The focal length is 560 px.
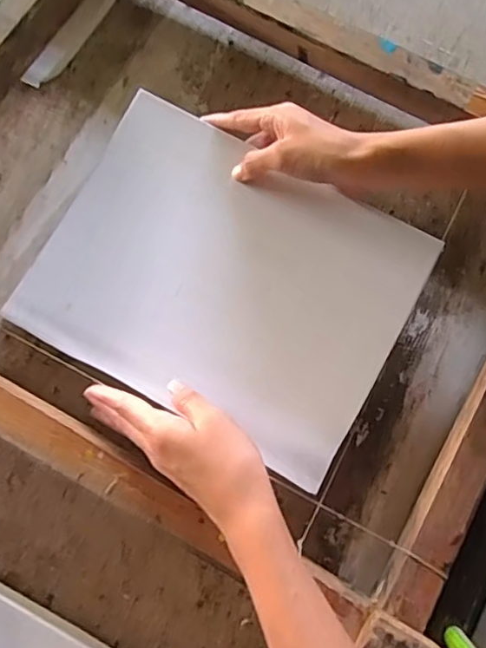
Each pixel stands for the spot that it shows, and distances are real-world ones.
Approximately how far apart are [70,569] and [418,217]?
37.3cm

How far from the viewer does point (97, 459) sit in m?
0.386

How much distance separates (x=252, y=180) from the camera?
425mm

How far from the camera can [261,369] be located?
41.8cm

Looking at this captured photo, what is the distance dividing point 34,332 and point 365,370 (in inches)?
9.90

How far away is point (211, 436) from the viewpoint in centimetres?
35.3

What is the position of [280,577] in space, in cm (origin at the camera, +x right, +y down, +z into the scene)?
(2.4, 13.5, 31.1)

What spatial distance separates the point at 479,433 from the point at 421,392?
0.215 feet

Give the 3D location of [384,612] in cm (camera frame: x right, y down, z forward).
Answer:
(9.0, 17.4, 34.2)

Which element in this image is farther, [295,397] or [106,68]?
[106,68]

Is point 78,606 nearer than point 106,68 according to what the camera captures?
Yes

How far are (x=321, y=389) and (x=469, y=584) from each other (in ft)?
0.523

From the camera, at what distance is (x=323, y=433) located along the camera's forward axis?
1.324 ft

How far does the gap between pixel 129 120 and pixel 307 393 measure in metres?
0.261

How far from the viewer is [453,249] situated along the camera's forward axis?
17.08 inches

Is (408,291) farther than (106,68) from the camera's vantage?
No

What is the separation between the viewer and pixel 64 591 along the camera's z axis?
0.422 m

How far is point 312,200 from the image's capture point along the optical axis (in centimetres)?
41.8

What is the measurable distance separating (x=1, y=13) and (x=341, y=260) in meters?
0.340

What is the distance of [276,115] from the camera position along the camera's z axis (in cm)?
40.5

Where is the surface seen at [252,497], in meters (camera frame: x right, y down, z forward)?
(0.010, 0.100, 0.336)
